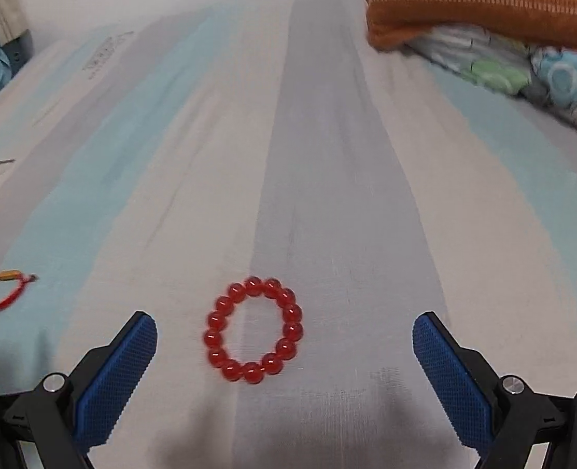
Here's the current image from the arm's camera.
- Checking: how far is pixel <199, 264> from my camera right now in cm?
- 25.1 centimetres
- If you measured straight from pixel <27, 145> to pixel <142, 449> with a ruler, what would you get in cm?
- 57.5 centimetres
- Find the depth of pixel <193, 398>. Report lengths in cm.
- 18.1 centimetres
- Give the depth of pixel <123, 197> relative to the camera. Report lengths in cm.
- 31.5 centimetres
